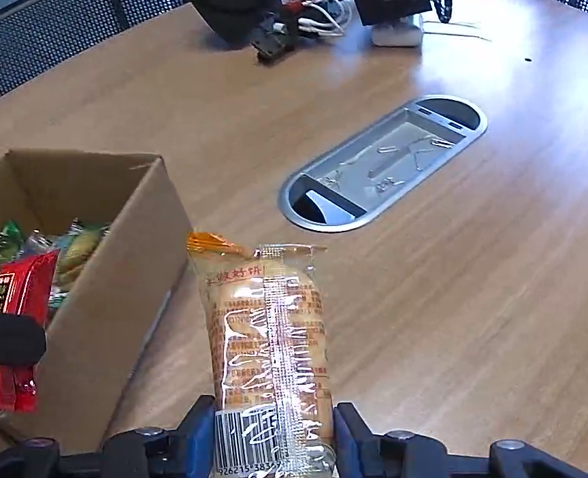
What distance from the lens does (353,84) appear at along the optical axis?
571mm

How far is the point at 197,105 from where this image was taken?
57.3 centimetres

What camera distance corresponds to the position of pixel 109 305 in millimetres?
280

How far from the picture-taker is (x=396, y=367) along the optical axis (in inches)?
12.36

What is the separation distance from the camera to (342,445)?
114 mm

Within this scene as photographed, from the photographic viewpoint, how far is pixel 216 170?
0.480m

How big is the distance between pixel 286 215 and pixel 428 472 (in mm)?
350

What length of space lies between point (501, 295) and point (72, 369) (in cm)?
28.7

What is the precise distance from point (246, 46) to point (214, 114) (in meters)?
0.183

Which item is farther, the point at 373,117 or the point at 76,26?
the point at 76,26

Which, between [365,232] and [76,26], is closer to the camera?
[365,232]

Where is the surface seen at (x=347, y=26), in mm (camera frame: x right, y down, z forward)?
(78, -310, 692)

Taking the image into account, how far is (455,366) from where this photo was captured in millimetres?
309

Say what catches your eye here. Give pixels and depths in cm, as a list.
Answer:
- box [100,316]: 27.2 cm
- red packet [18,303]: 18.0 cm

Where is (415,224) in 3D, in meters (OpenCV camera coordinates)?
(0.098, -0.013, 0.403)

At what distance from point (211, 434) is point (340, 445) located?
3.3 cm

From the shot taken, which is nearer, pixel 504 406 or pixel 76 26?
pixel 504 406

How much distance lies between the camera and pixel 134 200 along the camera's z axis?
0.300 metres
